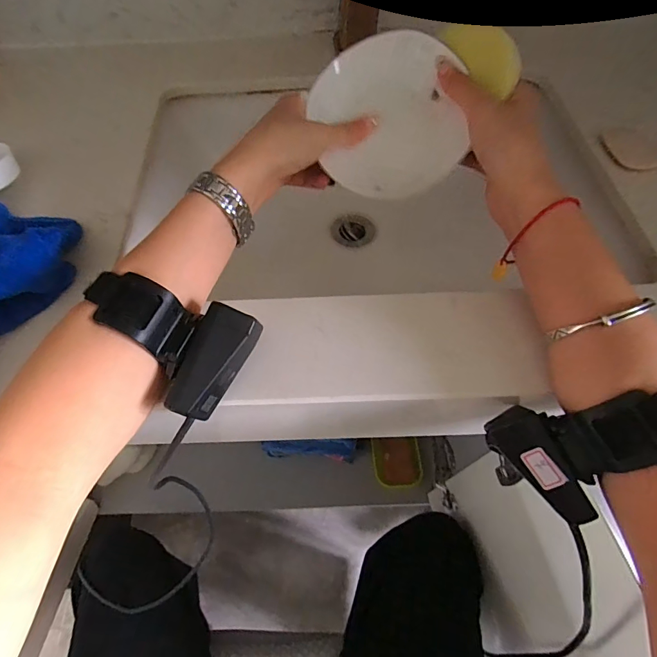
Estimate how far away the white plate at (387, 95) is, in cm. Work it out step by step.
Endpoints: (390, 30), (389, 200)
Actual size ≈ 13.4 cm
Size in the image = sqrt((390 - 389)^2 + (200 - 30)^2) = 170 px
Focal length ≈ 410 px
Distance from the camera = focal length * actual size / size in the image = 410 * 13.4 / 170 = 32.3 cm
